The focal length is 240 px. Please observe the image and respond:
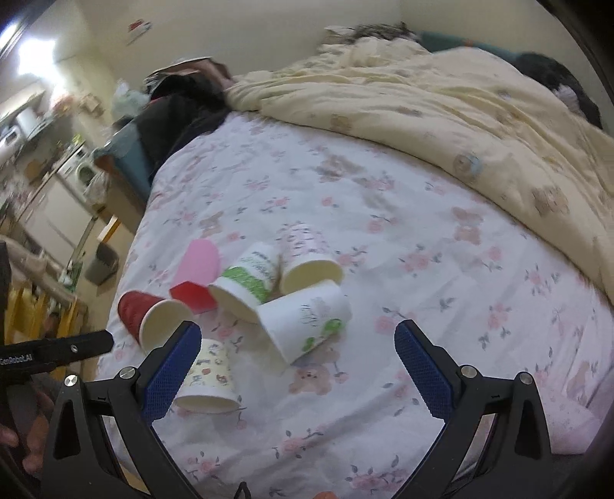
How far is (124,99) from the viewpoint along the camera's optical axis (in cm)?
74.5

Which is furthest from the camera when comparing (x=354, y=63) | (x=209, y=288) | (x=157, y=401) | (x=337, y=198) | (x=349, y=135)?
(x=354, y=63)

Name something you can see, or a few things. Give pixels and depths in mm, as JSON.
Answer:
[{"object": "green-printed white cup", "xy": [250, 278], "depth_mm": 258}, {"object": "pink-patterned cup", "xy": [307, 257], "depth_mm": 239}, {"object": "flowered bed sheet", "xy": [384, 215], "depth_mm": 327}, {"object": "cream duvet", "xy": [441, 108], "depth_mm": 369}, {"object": "red ribbed cup", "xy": [132, 311], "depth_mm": 246}, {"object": "bin", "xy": [102, 265], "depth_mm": 1141}]

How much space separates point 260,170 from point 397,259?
0.349 m

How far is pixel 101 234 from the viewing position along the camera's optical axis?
159.6 centimetres

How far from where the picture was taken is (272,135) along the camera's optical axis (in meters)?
0.577

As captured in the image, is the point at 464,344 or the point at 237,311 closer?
the point at 464,344

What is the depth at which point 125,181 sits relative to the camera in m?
0.502

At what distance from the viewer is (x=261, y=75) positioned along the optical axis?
0.886m

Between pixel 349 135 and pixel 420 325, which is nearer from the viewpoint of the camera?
pixel 420 325

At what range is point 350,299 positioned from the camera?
272 millimetres

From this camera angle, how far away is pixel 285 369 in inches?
9.32

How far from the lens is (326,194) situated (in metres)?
0.393

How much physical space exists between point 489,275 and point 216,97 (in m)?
1.271

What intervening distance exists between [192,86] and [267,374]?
1235mm

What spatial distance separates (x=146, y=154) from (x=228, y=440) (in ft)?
2.440

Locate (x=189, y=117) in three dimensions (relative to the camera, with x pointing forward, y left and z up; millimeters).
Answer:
(864, 491, 630)

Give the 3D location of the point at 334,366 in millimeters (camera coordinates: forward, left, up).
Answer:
(226, -39, -116)
